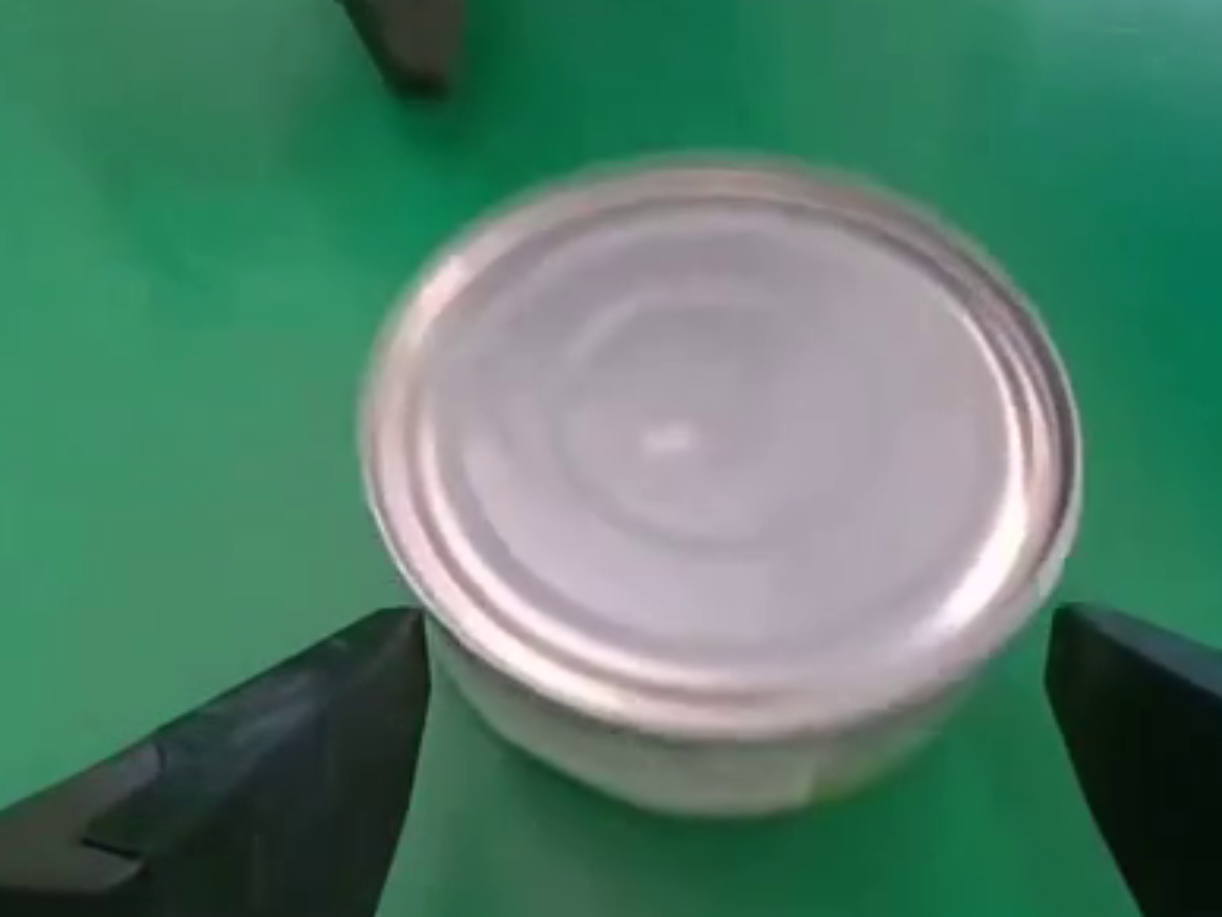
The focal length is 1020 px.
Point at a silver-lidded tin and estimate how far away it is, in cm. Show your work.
Position in the image: (722, 452)
Edge pixels: (434, 613), (1040, 325)
Span in pixels = √((1040 - 434)² + (613 - 325)²) = 671 px
Real span ≈ 7.7 cm
Distance from the camera = focal length · real span / span in pixels = 1020 · 7.7 / 671 = 11.7 cm
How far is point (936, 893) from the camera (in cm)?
12.7
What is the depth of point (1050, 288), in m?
0.186
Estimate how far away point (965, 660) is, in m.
0.101
